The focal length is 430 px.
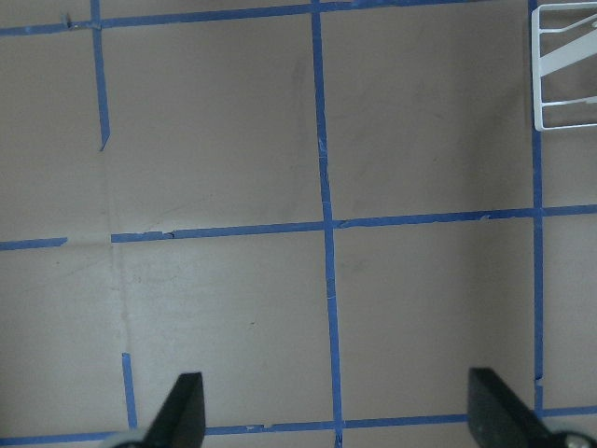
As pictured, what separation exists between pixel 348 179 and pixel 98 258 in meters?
0.301

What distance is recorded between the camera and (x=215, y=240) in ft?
1.631

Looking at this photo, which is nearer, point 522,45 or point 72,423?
point 522,45

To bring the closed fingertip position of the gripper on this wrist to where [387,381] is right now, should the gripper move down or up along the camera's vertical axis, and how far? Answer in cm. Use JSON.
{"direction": "down", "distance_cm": 12.7}

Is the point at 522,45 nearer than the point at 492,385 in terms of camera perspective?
No

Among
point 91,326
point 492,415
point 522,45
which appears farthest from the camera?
point 91,326

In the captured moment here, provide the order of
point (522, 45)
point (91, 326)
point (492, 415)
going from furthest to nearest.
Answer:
point (91, 326) > point (522, 45) > point (492, 415)

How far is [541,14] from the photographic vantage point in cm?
46.7

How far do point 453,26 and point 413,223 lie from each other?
21.9 centimetres

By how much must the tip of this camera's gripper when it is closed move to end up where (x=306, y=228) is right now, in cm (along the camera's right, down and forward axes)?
(-0.5, -5.3, 33.4)

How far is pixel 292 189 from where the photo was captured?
49.0cm

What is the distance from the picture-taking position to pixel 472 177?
0.486 meters

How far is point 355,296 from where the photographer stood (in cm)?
50.1

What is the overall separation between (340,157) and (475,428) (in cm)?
37.4

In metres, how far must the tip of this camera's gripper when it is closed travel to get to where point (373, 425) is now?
0.406

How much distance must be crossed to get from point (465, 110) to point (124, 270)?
1.398 feet

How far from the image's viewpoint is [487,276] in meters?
0.497

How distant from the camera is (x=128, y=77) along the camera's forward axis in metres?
0.481

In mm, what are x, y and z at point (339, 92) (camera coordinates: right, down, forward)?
(43, -145, 479)

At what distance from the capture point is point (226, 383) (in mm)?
513

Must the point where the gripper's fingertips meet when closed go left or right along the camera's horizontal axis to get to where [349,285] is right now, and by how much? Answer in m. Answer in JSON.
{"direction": "right", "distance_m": 0.045}

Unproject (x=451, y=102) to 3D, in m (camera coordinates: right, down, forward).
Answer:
(0.167, -0.134, 0.479)

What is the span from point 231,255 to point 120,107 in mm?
206

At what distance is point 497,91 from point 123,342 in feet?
1.683

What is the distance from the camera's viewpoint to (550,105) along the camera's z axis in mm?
475

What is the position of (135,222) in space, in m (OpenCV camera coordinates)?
(-0.188, -0.002, 0.496)

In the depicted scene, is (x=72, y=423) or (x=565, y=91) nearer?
(x=565, y=91)
